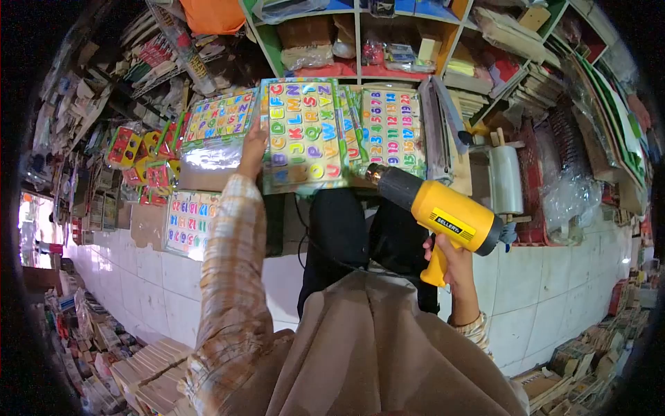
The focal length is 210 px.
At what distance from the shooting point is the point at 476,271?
2.966 feet

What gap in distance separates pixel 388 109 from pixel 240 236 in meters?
0.597

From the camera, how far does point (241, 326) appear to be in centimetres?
21.7

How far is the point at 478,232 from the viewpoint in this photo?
0.856 feet

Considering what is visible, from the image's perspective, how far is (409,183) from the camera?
1.022ft

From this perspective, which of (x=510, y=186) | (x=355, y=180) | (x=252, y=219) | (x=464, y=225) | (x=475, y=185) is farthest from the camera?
(x=475, y=185)

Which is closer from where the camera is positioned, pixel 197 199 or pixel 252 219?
pixel 252 219

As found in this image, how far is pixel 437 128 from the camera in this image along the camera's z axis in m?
0.572

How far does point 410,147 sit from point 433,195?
0.386 metres

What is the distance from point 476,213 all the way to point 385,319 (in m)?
0.225

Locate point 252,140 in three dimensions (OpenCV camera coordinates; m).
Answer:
(-0.193, -0.149, 0.411)

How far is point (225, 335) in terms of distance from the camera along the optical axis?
18.5 cm

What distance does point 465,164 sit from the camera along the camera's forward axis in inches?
24.65

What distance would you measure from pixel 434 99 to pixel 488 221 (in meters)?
0.505

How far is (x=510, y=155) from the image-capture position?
659mm

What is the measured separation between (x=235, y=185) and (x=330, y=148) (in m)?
0.241

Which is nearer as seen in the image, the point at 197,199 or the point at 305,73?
the point at 197,199

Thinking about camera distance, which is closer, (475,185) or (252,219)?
(252,219)

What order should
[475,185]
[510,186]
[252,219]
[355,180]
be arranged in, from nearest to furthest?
[252,219], [355,180], [510,186], [475,185]

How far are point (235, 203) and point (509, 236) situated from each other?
3.053 ft

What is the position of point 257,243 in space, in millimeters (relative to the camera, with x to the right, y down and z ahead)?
(-169, 66, 397)

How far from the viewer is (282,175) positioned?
18.45 inches

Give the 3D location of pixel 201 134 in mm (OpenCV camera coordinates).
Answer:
(-509, -270, 609)
